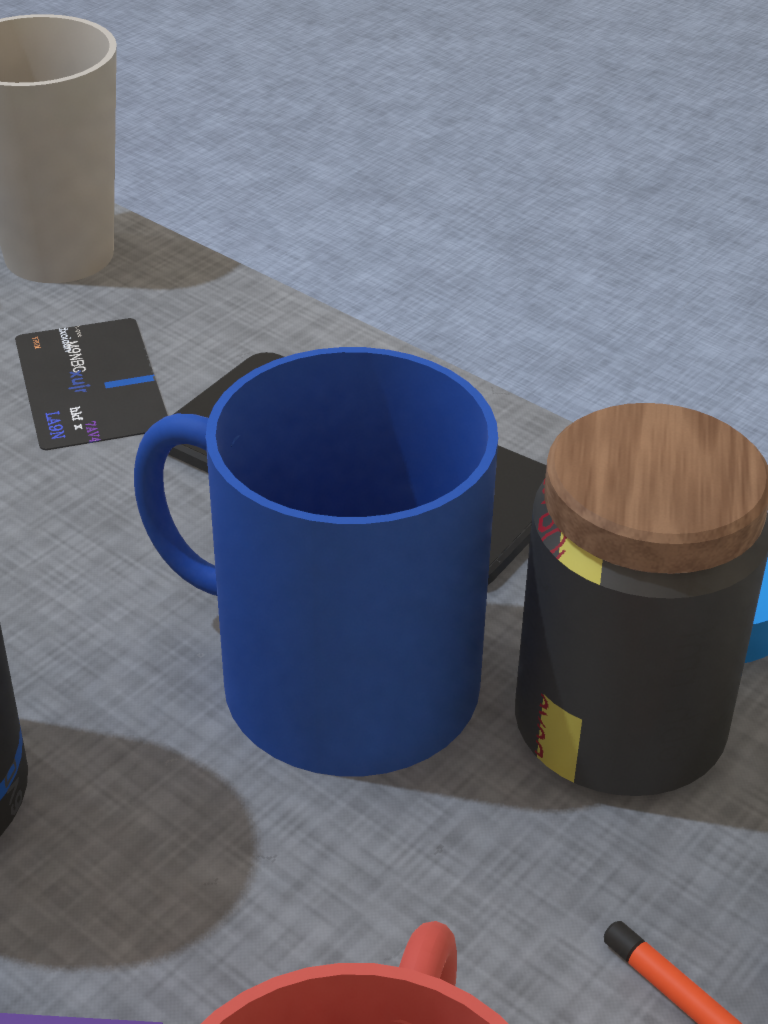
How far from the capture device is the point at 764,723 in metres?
0.548

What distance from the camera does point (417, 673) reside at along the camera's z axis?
19.88 inches

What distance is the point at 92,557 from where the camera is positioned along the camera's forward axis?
1.996 ft

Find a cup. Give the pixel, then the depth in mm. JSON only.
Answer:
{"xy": [56, 146], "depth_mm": 703}

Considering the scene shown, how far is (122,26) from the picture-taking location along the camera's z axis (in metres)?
2.637

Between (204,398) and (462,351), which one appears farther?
(462,351)

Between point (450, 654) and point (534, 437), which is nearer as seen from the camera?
point (450, 654)

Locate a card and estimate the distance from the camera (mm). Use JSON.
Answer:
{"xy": [89, 383], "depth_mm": 692}

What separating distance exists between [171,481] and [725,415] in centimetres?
129.4

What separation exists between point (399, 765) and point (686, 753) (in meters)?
0.092

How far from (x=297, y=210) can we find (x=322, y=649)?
175.7 centimetres

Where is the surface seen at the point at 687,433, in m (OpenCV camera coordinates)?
(0.091, -0.024, 0.487)

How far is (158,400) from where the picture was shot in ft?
2.243

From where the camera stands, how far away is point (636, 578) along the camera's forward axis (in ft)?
1.514

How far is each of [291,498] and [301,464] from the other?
14mm

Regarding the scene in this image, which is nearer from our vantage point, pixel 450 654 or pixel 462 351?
pixel 450 654

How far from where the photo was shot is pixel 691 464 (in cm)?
47.5

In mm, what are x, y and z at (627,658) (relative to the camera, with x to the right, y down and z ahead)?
(72, 43, 477)

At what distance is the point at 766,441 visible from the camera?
1.808m
